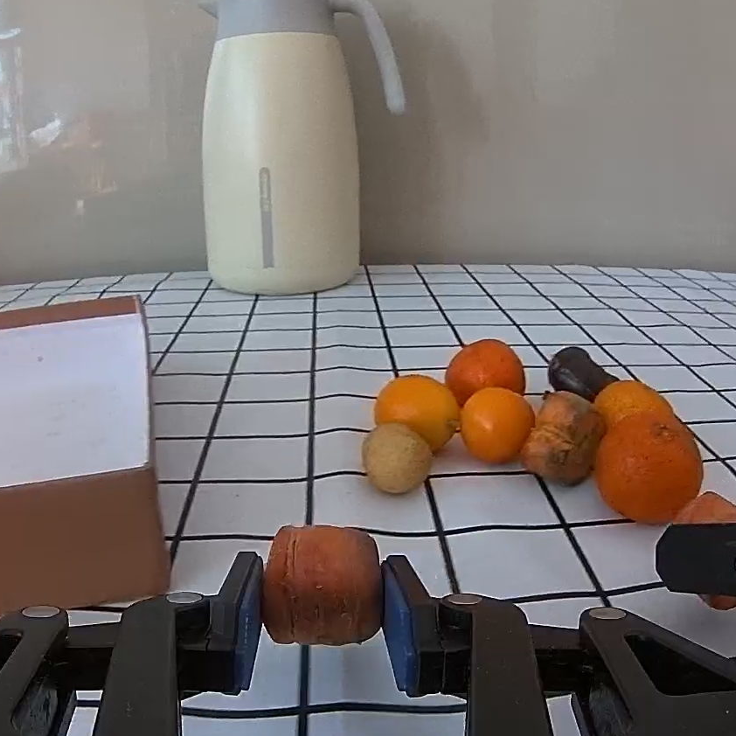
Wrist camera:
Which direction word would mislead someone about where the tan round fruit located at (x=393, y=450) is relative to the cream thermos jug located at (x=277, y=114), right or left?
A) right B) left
B

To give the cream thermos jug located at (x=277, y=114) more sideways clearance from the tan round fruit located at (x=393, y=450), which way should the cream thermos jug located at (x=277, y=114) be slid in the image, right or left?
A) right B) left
B

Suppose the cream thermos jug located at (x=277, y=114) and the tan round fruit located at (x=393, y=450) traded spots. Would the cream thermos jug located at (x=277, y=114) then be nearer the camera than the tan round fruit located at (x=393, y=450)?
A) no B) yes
B

